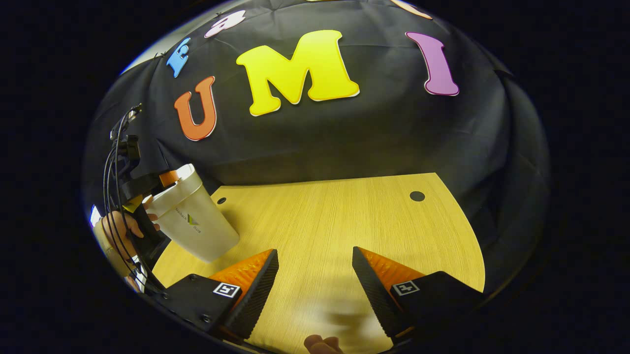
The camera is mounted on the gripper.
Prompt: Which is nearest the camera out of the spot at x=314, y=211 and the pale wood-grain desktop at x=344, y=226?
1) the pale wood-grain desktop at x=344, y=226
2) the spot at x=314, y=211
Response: 1

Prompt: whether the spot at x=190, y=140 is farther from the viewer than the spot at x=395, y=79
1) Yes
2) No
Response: 1

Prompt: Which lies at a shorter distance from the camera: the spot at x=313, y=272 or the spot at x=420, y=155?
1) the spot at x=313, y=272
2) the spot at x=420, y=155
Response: 1

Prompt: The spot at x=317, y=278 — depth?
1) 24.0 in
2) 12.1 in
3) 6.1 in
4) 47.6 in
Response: 2

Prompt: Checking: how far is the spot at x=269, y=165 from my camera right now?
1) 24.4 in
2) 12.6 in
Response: 1

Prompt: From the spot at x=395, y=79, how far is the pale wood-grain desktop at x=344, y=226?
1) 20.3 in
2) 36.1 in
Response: 1

